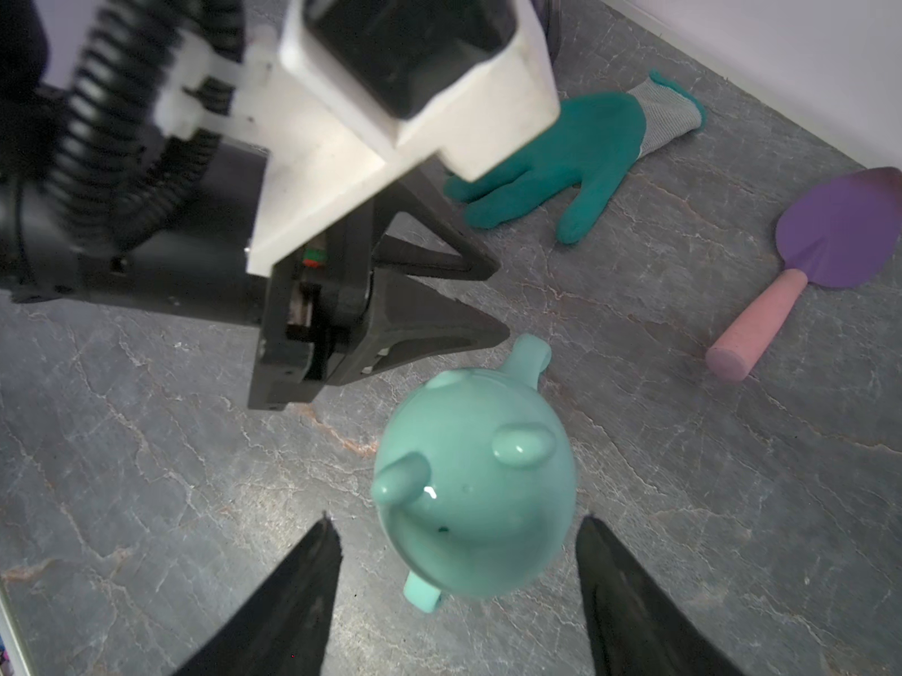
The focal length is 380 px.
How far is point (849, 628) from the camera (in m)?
0.230
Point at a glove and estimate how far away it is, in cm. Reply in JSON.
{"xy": [611, 128], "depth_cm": 32.2}
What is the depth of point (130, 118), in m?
0.061
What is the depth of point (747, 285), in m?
0.292
